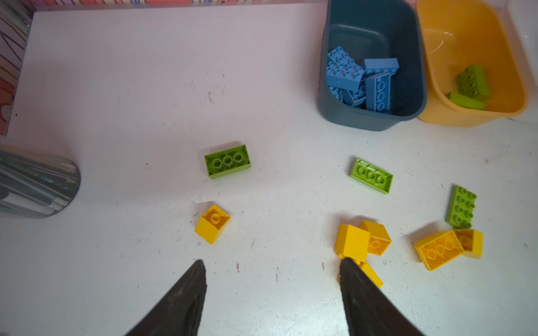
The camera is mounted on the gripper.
Q1. Suppose the image is rotated so its right edge becomes the top edge. Would the glossy lime brick at pixel (460, 215) be below or above the blue brick at pixel (378, 82)?
A: above
B: below
A1. A: above

Q2. Does a rightward nudge carry the glossy lime brick at pixel (460, 215) away from the centre or toward the centre of the image?
A: toward the centre
B: away from the centre
A2. B: away from the centre

Q3. Counting items across the picture from one side, which side, left or right, should you count from for the green lego at pixel (225, 162) to be counted before the blue brick at pixel (378, 82)?
A: left
B: right
A3. A: left

Q4. Rejecting the object shown lower in the frame, which of the glossy lime brick at pixel (460, 215) or the green lego at pixel (225, 162) would be chosen?
A: the glossy lime brick
B: the green lego
A4. B: the green lego

Q5. Reading the picture as a north-up map, is the green lego at pixel (225, 162) further north than the blue brick at pixel (378, 82)?
A: no
B: yes
A5. A: no

Q6. Would a sideways shift to the camera's right take the gripper toward or away from the green lego at pixel (225, 162)?
A: toward
B: away from
A6. B: away from

